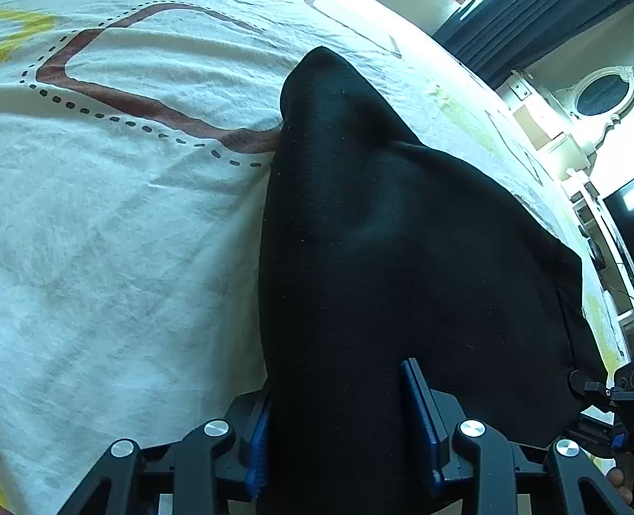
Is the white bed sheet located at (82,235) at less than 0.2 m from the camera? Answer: Yes.
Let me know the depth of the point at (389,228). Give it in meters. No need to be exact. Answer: 0.14 m.
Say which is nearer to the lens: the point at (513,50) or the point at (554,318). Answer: The point at (554,318).
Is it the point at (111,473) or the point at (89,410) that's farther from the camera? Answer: The point at (89,410).
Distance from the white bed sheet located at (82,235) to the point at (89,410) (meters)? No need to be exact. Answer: 0.07 m.
